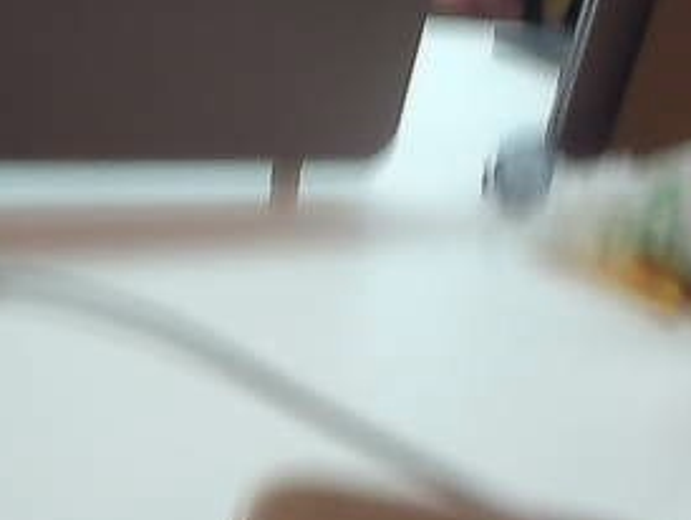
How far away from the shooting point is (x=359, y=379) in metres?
0.655

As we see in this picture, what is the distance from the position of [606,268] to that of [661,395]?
0.202m

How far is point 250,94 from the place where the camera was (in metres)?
0.864

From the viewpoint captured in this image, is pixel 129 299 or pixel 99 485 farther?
pixel 129 299

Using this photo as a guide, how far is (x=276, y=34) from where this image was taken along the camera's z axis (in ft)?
2.791

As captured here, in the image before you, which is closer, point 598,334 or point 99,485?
point 99,485

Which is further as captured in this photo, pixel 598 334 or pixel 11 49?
pixel 598 334

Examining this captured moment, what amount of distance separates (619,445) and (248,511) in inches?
12.25

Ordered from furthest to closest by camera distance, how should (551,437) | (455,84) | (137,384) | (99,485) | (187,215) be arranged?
1. (455,84)
2. (187,215)
3. (551,437)
4. (137,384)
5. (99,485)

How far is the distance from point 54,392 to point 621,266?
523 mm

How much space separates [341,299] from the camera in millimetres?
760

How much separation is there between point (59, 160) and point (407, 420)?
324mm

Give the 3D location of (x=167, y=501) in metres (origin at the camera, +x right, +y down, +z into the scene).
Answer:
(-0.077, 0.105, 0.499)

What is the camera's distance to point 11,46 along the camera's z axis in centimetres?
72.5

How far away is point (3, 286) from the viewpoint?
64.4cm

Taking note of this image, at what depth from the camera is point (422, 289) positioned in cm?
81.1

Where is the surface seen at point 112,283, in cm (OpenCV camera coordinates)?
(-14.2, 1.5, 68.9)

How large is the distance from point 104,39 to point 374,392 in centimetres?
31.1

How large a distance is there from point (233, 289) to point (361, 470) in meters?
0.196

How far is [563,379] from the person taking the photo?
2.400 feet

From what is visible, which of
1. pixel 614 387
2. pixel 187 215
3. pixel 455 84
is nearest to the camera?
pixel 614 387

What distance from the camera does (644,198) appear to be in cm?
91.1

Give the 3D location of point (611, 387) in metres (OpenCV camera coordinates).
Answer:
(0.161, 0.077, 0.738)
